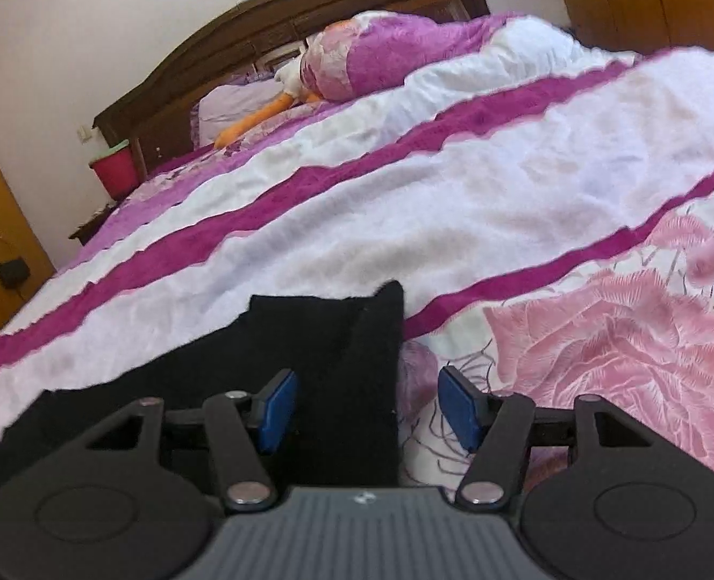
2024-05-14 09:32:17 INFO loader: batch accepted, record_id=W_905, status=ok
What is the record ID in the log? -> The record ID is W_905.
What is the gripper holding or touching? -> Possibly the black cloth; no clear grip
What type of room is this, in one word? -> Bedroom
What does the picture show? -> A gripper with blue-tipped fingers is in front of a black cloth on a bed with white, magenta and pink floral bedding.
How far into the scene is the bed at (468, 208), counting from the camera? No need to be exact. Reply in plain English. -> Measured from the camera, the bed at (468, 208) is 9 in away.
